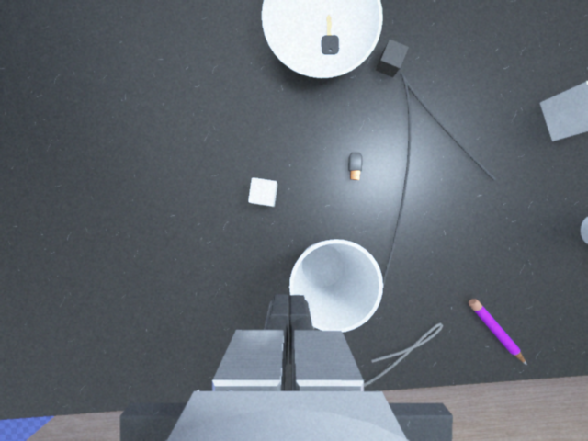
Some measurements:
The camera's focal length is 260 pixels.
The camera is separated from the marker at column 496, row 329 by 35.1 centimeters.
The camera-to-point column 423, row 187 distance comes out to 35.8 centimeters.
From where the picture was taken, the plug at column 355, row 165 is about 34.9 centimeters away.
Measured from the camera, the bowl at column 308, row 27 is 34.8 centimeters away.
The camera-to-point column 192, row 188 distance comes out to 35.3 centimeters.
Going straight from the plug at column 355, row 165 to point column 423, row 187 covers 10.2 centimeters.
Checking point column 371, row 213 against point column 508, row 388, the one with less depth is point column 371, row 213.
